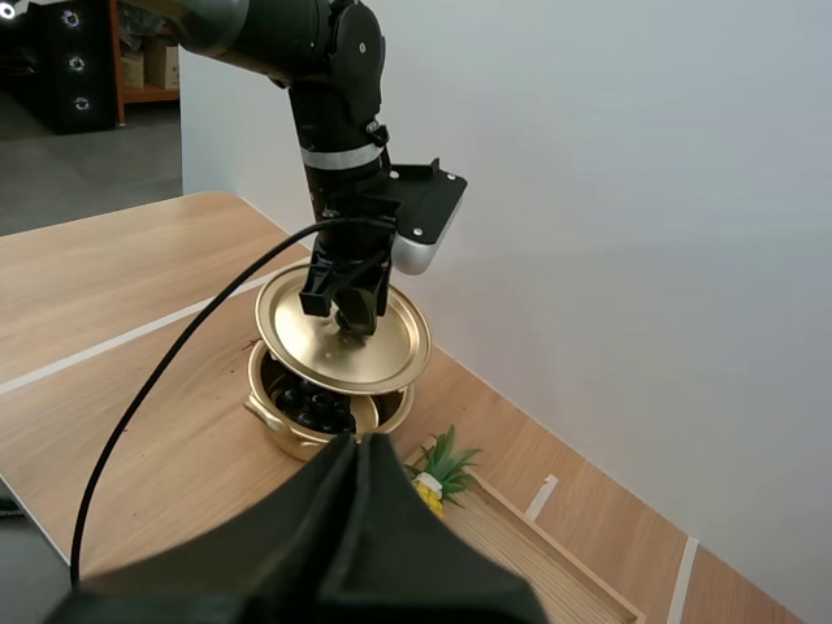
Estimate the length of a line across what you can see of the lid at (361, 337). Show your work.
True size ~ 16.8 cm
Edges: (254, 305), (428, 358)
Size in pixels = sqrt((428 - 254)**2 + (358 - 305)**2) = 182 px
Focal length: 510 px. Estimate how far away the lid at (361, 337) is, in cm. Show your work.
Depth = focal length * true size / size in pixels = 510 * 16.8 / 182 = 47.1 cm
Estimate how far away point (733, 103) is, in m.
0.401
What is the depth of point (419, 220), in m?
0.358
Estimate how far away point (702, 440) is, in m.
0.522
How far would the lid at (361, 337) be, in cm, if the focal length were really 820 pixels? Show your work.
Depth = focal length * true size / size in pixels = 820 * 16.8 / 182 = 75.7 cm
